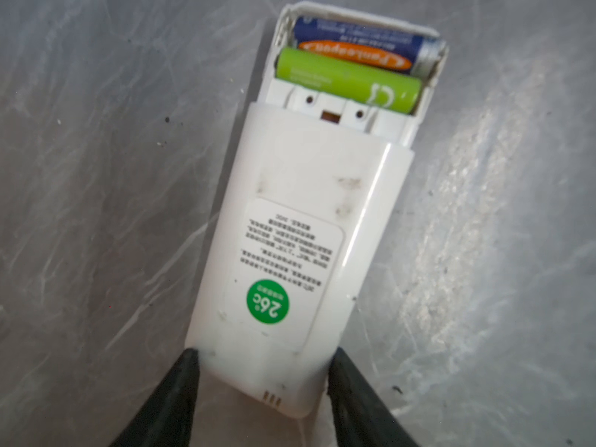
Are the robot's fingers to the left of the blue battery @ (395, 50)?
Yes
To line up with the green battery @ (365, 84), should the gripper sidestep left or right?
right
